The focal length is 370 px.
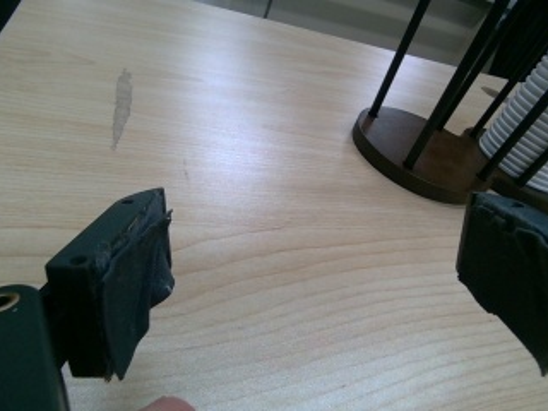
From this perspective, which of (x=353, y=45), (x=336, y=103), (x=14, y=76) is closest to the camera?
(x=14, y=76)

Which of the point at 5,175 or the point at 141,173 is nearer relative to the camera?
the point at 5,175

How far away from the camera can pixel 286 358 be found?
0.433 ft

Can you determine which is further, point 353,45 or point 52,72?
point 353,45

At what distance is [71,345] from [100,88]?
19.5 centimetres

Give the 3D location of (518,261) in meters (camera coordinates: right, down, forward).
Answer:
(0.054, 0.012, 0.080)

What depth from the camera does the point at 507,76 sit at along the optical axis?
1.417 meters

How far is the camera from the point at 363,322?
15.4 cm

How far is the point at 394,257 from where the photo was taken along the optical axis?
0.190m

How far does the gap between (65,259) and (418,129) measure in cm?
28.4

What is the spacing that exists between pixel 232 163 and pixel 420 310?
122mm

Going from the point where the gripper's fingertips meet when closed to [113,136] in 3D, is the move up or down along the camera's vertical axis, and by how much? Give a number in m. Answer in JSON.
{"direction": "up", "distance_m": 0.044}

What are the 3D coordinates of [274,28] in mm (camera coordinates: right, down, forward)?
(1, -202, 423)

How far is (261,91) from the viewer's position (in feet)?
0.945

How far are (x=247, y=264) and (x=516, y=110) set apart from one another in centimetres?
24.6

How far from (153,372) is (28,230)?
73mm

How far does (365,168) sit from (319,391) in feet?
0.517

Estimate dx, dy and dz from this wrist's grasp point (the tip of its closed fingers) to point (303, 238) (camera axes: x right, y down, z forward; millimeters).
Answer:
(4, 9, 67)

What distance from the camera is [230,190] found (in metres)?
0.190

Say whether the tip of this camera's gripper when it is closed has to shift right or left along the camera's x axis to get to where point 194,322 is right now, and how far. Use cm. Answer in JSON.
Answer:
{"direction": "left", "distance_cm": 3.9}

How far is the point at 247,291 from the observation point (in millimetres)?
148

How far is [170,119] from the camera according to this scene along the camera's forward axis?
22.2 cm

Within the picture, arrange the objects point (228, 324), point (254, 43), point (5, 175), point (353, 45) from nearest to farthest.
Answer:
point (228, 324) < point (5, 175) < point (254, 43) < point (353, 45)

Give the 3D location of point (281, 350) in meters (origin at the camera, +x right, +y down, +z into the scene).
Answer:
(0.003, 0.052, 0.134)

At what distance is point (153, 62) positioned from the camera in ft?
0.887

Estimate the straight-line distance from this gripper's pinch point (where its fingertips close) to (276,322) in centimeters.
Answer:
4.8
